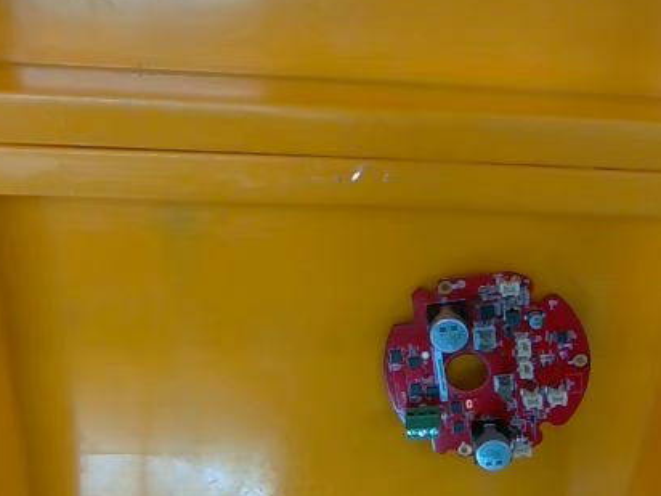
<question>I need the width of the round red circuit board. Use cm. Use a full sentence.</question>
<answer>The span of the round red circuit board from edge to edge is 8.6 centimeters.</answer>
<question>Let me check the distance from the round red circuit board at column 527, row 365 to the yellow bin at column 218, row 108. Use cm. Use a full sentence.</question>
<answer>A straight line from the round red circuit board at column 527, row 365 to the yellow bin at column 218, row 108 would be 17.2 centimeters long.</answer>
<question>Which one is closer up, the yellow bin or the round red circuit board? Use a full sentence.</question>
<answer>Between the yellow bin and the round red circuit board, the one that comes first in depth is the yellow bin.</answer>
